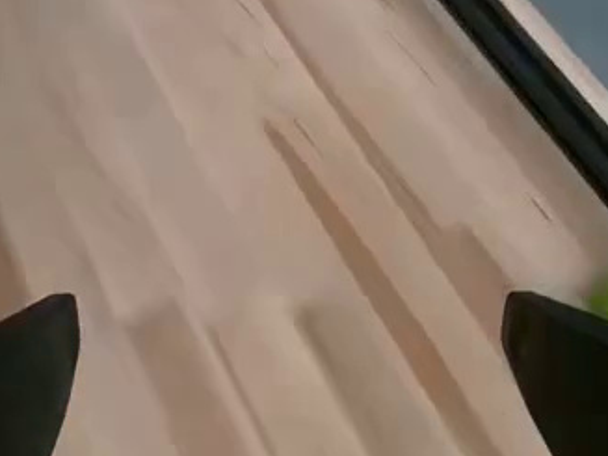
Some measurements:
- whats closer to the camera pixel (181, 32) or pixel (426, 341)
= pixel (426, 341)
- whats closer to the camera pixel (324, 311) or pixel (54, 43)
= pixel (324, 311)
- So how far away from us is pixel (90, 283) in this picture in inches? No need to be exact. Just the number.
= 14
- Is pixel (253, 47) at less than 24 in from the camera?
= yes
